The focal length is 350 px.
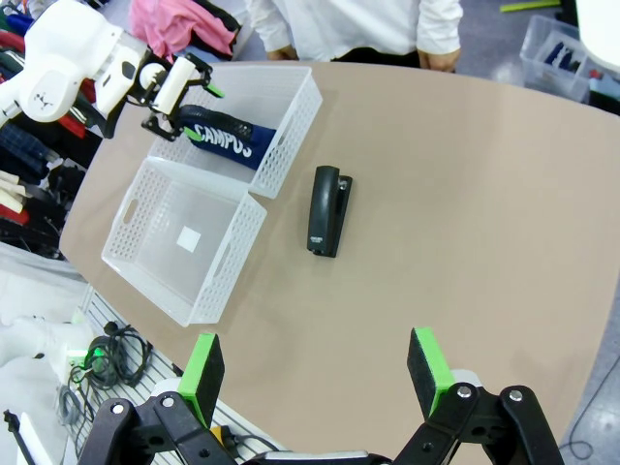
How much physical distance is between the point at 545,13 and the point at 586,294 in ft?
6.33

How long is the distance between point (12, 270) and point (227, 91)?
1.74 metres

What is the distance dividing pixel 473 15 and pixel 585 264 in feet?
6.00

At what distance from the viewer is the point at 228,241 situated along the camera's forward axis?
18.76 inches

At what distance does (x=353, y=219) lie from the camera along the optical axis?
0.48m

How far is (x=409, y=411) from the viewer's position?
37.4 centimetres

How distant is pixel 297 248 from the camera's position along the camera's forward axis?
19.85 inches

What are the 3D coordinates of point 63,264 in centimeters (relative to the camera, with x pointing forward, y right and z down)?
(203.8, -172.1, 18.0)

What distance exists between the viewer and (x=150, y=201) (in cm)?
65.1

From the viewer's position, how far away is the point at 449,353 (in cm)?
37.5

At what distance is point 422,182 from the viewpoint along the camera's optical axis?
451mm

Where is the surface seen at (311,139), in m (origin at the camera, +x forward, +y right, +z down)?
(0.552, 0.002, -0.161)

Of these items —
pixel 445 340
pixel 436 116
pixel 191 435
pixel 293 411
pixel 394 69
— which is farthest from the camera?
pixel 394 69

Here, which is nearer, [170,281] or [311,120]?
[311,120]

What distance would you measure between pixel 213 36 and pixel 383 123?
1923mm

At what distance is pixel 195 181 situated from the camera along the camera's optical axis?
1.931ft

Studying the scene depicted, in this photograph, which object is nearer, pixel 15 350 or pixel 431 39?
pixel 431 39

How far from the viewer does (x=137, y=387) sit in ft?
2.44

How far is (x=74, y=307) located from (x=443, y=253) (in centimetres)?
212.1

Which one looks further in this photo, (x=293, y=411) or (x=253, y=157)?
(x=253, y=157)

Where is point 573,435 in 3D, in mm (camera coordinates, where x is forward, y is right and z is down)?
(850, 931, 695)

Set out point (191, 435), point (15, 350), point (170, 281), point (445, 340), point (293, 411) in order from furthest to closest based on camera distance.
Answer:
1. point (15, 350)
2. point (170, 281)
3. point (293, 411)
4. point (445, 340)
5. point (191, 435)

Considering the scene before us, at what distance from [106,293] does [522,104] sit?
0.86 m
